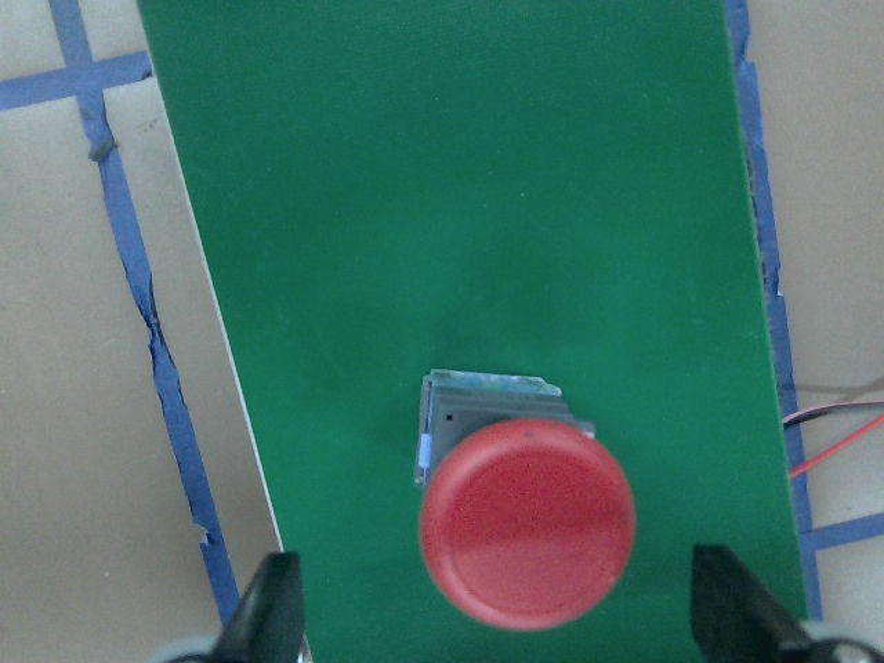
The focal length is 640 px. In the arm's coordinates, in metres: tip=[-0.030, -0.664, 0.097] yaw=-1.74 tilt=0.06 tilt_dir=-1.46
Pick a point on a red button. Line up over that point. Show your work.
Red button: at (526, 511)
Where the gripper would land: (492, 562)
Error right in the picture ≈ 0.004 m
Error up in the picture ≈ 0.023 m
Picture right, in the arm's axes = (cos(yaw), sin(yaw)) = (cos(-1.74), sin(-1.74)) = (-0.168, -0.986)
Picture up, in the arm's axes = (-sin(yaw), cos(yaw)) = (0.986, -0.168)
Move = error right × picture right + error up × picture up = 0.004 × (-0.168, -0.986) + 0.023 × (0.986, -0.168) = (0.022, -0.008) m
New position = tip + move = (-0.030, -0.664) + (0.022, -0.008) = (-0.008, -0.672) m
Distance to move = √(0.022² + (-0.008)²) = 0.023 m
Lined up before the move (within 0.02 m)? 0.023 ≥ 0.02, so no
